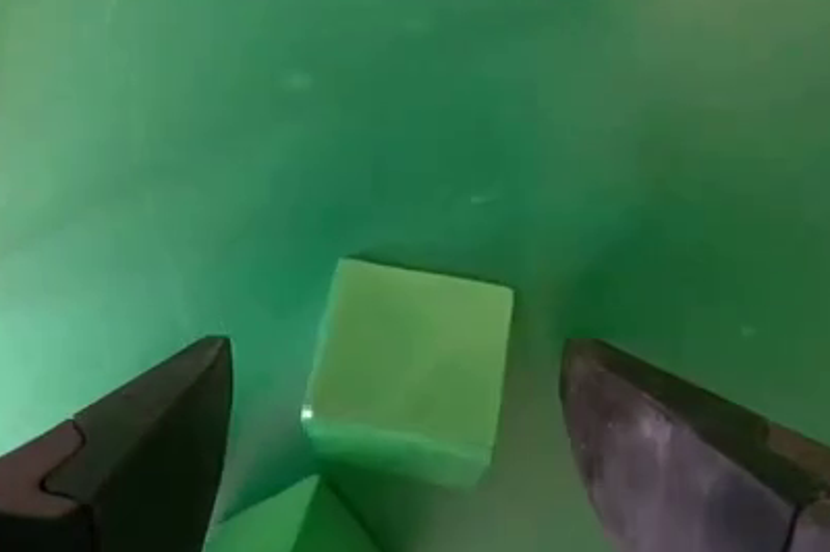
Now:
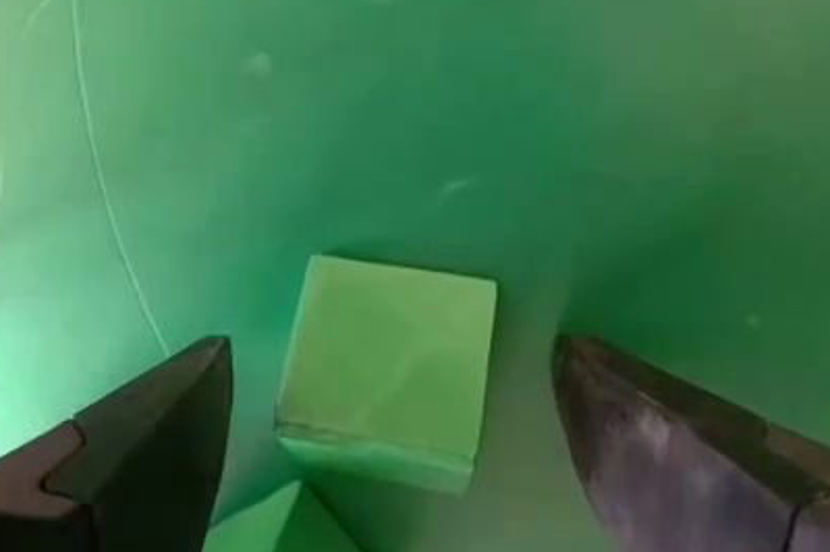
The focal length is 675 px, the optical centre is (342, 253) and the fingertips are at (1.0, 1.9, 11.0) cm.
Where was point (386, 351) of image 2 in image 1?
[408, 351]
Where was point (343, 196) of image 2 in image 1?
[369, 207]
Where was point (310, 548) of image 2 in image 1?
[325, 539]
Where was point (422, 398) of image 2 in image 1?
[443, 394]
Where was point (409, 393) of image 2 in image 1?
[431, 389]
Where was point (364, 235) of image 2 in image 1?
[388, 241]
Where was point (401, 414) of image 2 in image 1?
[422, 409]
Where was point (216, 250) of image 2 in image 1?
[248, 252]
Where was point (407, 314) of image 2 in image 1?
[428, 316]
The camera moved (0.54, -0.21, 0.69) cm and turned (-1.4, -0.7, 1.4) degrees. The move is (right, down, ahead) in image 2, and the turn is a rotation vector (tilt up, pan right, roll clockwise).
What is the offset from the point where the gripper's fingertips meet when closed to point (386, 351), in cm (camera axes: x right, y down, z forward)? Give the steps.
Same point in image 1: (408, 351)
Lens distortion: small
Without the rotation = (408, 351) rotated by (1.4, 0.7, -1.4) degrees = (418, 333)
Shift in x = 418 - 386 = 32 px
Pixels from centre = 418 - 342 = 76 px
Depth = (focal length × move right - pixels from centre × move ahead) / shift = (675 × 0.54 - 76 × 0.69) / 32 = (364.5 - 52.44) / 32 = 312.06 / 32 = 9.8 cm
Right of the camera = (x - centre x) × depth / focal length = (386 - 342) × 9.8 / 675 = 0.6 cm
Down from the camera = (y - centre y) × depth / focal length = (351 - 253) × 9.8 / 675 = 1.4 cm
Offset = (right, down, depth) - fingertips = (0.6, 1.4, 9.8) - (1.0, 1.9, 11.0) = (-0.4, -0.5, -1.2) cm
Is that point where the fingertips would close? yes
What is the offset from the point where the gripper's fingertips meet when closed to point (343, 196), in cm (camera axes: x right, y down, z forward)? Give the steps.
Same point in image 1: (369, 207)
Lens distortion: small
Without the rotation = (369, 207) rotated by (1.4, 0.7, -1.4) degrees = (376, 190)
Shift in x = 376 - 343 = 33 px
Pixels from centre = 376 - 342 = 34 px
Depth = (focal length × move right - pixels from centre × move ahead) / shift = (675 × 0.54 - 34 × 0.69) / 33 = (364.5 - 23.46) / 33 = 341.04 / 33 = 10.3 cm
Right of the camera = (x - centre x) × depth / focal length = (343 - 342) × 10.3 / 675 = 0.0 cm
Down from the camera = (y - centre y) × depth / focal length = (196 - 253) × 10.3 / 675 = -0.9 cm
Offset = (right, down, depth) - fingertips = (0.0, -0.9, 10.3) - (1.0, 1.9, 11.0) = (-1.0, -2.8, -0.7) cm
Is that point where the fingertips would close? no
